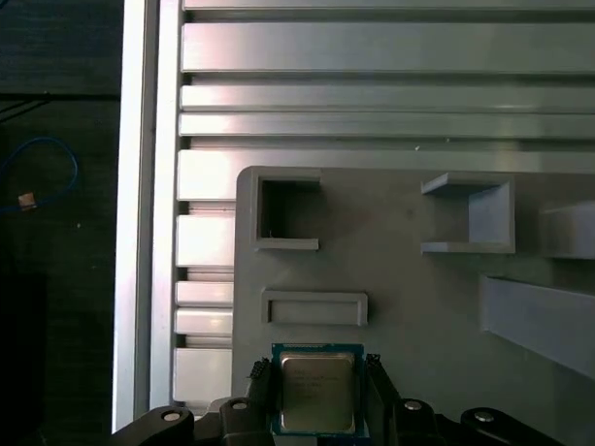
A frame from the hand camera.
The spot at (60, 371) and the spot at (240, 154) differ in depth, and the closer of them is the spot at (240, 154).
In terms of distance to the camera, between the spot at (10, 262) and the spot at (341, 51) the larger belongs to the spot at (10, 262).
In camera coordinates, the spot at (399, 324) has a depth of 0.22 m.
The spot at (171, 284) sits 0.23 m from the camera.
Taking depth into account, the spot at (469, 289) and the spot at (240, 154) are 0.16 m apart.
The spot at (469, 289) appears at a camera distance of 0.22 m.
